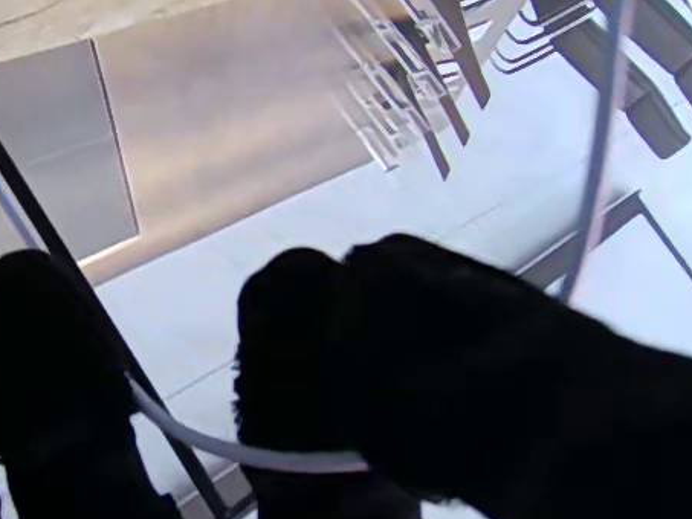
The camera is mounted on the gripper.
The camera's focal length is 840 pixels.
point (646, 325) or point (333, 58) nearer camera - point (333, 58)
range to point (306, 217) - 67 centimetres
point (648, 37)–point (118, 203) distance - 84 centimetres
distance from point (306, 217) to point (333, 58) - 19 centimetres
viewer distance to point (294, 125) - 70 centimetres
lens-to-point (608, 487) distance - 6 centimetres
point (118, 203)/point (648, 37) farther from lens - point (648, 37)
